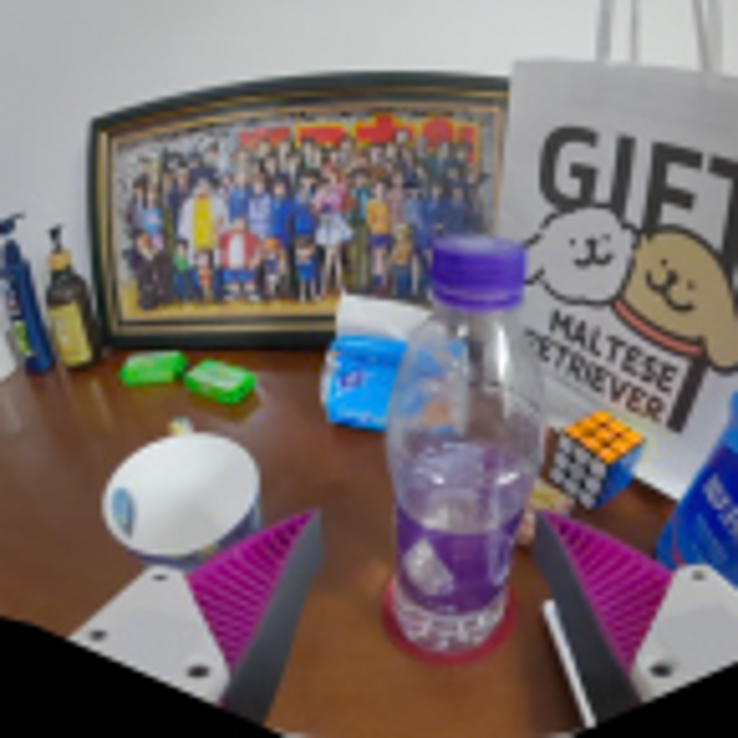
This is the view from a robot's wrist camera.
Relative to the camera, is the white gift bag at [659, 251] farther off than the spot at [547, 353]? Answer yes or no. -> No.
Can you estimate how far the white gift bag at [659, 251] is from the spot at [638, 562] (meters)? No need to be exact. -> Looks like 0.27m.
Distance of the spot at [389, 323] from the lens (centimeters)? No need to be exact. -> 40cm, roughly.
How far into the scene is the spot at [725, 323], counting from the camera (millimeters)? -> About 237mm from the camera.
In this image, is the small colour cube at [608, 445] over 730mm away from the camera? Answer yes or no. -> No.
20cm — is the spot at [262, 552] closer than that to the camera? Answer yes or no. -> Yes.
